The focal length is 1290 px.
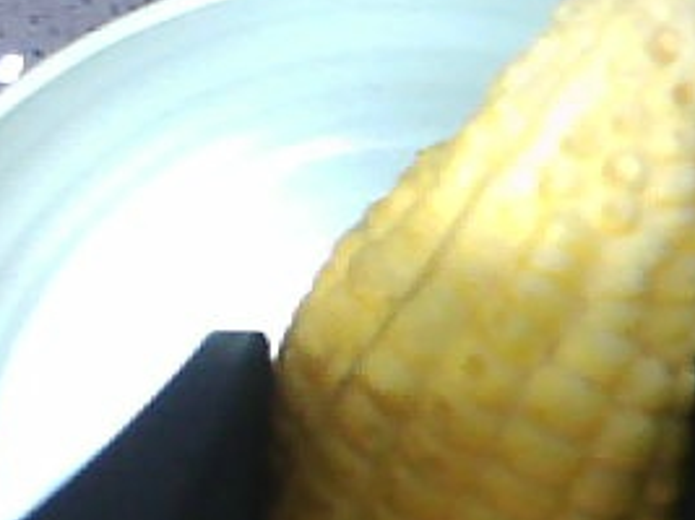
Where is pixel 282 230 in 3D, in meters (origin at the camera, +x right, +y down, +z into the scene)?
(-0.011, -0.005, 0.217)

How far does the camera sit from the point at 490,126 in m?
0.11

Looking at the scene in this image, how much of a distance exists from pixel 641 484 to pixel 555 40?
0.04 metres

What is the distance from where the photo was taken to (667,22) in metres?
0.12

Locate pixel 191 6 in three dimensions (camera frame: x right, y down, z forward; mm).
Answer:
(-24, -38, 196)

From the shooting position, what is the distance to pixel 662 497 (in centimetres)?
10.7

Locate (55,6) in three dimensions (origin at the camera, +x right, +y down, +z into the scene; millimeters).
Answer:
(-51, -44, 229)

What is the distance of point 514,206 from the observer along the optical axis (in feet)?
0.33

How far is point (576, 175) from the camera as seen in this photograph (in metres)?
0.10

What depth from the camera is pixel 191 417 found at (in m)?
0.10

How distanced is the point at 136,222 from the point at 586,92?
12.6cm

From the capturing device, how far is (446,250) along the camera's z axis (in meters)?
0.10

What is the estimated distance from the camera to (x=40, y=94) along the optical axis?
8.03 inches

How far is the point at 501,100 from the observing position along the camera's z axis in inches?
4.29

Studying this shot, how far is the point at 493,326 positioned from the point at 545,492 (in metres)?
0.01

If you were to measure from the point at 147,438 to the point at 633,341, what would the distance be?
37 mm
